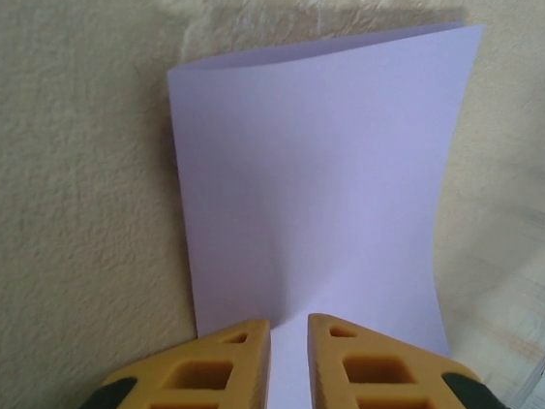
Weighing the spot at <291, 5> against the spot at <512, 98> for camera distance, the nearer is the spot at <291, 5>.
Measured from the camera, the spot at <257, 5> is 64 mm away.
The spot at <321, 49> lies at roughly 75 mm from the camera.
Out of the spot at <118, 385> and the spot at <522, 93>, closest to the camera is the spot at <118, 385>.
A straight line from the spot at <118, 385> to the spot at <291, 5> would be 73 mm long.
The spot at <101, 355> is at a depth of 67 mm.
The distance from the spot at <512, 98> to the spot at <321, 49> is 120 mm.
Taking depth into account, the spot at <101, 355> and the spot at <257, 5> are 66 mm apart.
